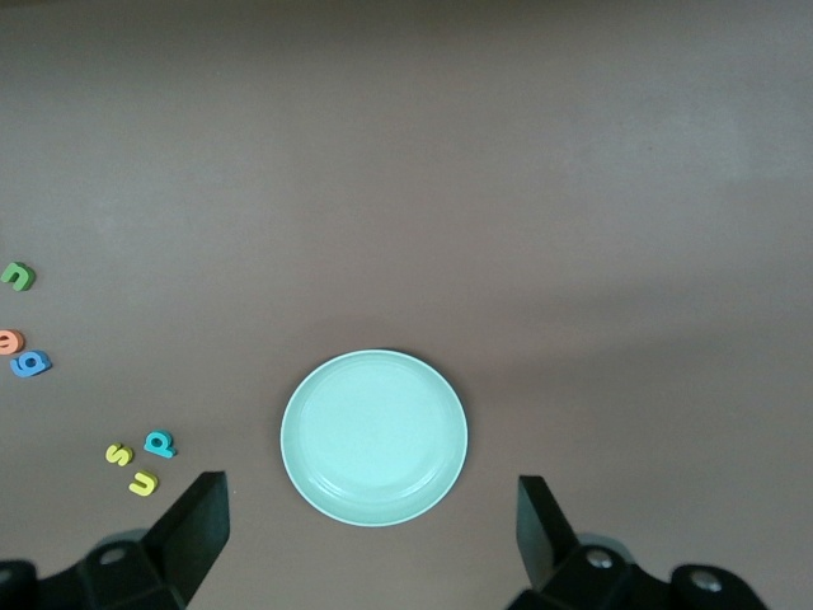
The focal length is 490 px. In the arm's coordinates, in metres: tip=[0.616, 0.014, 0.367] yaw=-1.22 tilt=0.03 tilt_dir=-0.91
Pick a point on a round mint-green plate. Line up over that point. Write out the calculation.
Round mint-green plate: pixel (374, 439)
Spot straight below the gripper: (387, 326)
Error right in the picture ≈ -0.016 m
Error up in the picture ≈ -0.126 m
Picture right, in the arm's axes = (cos(yaw), sin(yaw)) = (cos(-1.22), sin(-1.22)) = (0.344, -0.939)
Picture up, in the arm's axes = (-sin(yaw), cos(yaw)) = (0.939, 0.344)
Move = error right · picture right + error up · picture up = -0.016 · (0.344, -0.939) + (-0.126) · (0.939, 0.344) = (-0.124, -0.028) m
Target = tip + move = (0.616, 0.014) + (-0.124, -0.028) = (0.492, -0.014) m
Length of the move = √((-0.124)² + (-0.028)²) = 0.127 m
Lined up before moving (within 0.02 m)? 0.127 ≥ 0.02, so no
